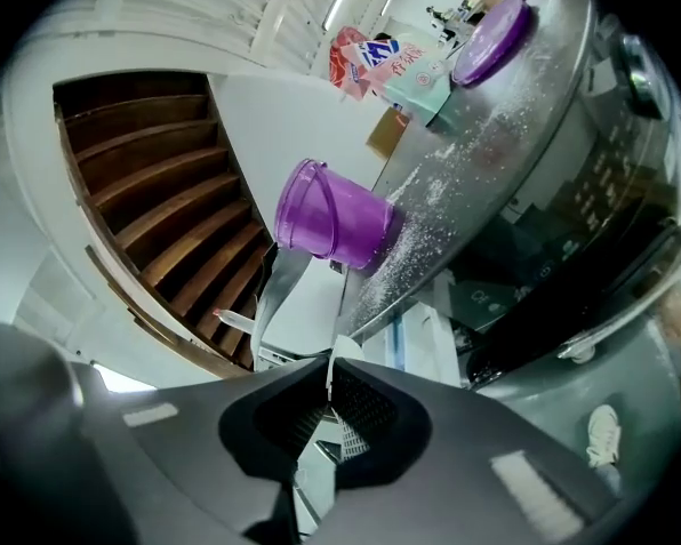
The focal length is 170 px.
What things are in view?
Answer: There is a purple bucket, a round purple lid-like object, colourful packages, a small tan block, scattered white bits on a grey table, and brown wooden steps.
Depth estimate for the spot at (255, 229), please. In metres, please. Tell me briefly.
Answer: Looks like 1.625 m.
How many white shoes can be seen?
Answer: One
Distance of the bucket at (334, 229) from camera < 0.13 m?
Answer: no
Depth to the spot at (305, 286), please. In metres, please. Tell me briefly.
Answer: Roughly 0.531 m.
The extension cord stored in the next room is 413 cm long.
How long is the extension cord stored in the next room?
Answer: 413 cm
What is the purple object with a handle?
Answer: A bucket
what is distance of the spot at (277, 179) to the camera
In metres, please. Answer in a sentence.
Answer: I'd estimate 1.411 m.
